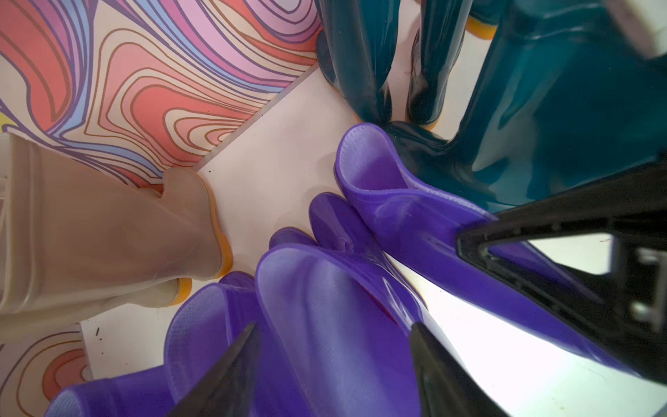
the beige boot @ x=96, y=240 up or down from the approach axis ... Down.
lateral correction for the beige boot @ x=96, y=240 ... Left.
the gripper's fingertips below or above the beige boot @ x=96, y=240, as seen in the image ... Below.
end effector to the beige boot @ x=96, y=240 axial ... 5.2 inches.
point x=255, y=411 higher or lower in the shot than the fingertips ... Lower.
